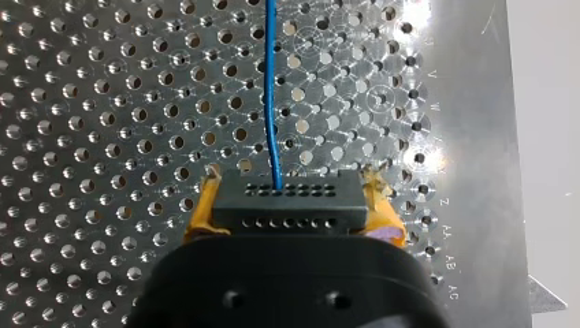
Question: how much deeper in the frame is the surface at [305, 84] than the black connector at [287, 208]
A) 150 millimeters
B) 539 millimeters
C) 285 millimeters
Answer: A)

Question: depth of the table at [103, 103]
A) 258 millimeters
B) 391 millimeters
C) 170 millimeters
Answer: A)

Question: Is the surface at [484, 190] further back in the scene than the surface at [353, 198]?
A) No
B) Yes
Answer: B)

